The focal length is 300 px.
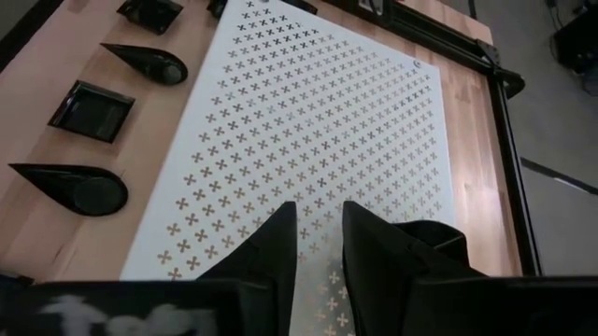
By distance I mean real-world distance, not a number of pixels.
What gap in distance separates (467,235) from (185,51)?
48.3 cm

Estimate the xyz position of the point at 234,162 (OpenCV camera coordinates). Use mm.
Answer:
(-43, -2, 208)

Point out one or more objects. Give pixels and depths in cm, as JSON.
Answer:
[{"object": "white board", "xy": [308, 103], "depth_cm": 25.1}]

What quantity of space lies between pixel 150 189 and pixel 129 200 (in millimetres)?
23

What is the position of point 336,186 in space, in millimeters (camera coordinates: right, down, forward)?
(29, 15, 227)

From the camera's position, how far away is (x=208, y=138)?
20.8cm

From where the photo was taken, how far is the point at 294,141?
23.1 centimetres

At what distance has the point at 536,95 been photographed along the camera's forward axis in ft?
7.69

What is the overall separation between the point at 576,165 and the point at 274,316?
2.86m

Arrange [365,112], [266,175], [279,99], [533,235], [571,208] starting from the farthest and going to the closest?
1. [571,208]
2. [533,235]
3. [365,112]
4. [279,99]
5. [266,175]

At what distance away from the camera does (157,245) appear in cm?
17.0

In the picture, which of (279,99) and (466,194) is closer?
(279,99)

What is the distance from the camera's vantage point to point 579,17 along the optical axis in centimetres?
269.2

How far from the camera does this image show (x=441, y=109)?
1.004ft

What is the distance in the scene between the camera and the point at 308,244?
20.2 centimetres

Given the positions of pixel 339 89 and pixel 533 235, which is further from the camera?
pixel 533 235

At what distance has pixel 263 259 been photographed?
6.6 centimetres

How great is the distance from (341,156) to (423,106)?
0.384ft
